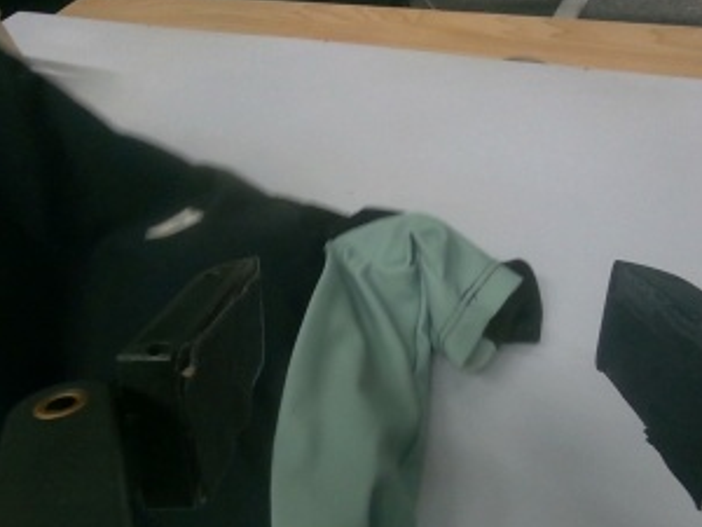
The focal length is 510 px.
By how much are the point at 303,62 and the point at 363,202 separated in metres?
0.170

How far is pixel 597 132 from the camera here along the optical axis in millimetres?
287

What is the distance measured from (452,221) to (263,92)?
194 mm

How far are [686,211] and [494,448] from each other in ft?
0.507

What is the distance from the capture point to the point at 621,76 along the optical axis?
314mm

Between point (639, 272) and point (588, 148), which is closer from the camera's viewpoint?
point (639, 272)

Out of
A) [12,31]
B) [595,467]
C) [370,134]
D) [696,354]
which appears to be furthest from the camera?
[12,31]

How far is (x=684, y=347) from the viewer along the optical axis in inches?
2.88

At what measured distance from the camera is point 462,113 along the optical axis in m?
0.321

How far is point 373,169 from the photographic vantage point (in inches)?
12.02

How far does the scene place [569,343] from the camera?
8.39 inches

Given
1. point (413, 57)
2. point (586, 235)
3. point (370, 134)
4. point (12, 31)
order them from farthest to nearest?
point (12, 31)
point (413, 57)
point (370, 134)
point (586, 235)

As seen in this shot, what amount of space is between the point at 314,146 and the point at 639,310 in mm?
270

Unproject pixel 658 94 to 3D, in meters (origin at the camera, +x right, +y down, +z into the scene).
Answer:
(0.187, -0.102, 0.297)

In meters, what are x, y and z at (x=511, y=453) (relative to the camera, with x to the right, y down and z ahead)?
(0.062, 0.073, 0.191)

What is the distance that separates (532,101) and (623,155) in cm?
7.1

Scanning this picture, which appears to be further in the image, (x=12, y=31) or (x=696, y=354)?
(x=12, y=31)

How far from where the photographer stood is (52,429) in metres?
0.058

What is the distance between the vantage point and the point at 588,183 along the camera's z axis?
265 mm

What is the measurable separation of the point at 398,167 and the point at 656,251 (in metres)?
0.145

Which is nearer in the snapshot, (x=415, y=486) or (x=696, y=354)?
(x=696, y=354)

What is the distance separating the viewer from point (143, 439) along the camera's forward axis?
0.218ft

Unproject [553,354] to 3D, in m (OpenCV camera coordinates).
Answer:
(0.086, 0.039, 0.211)
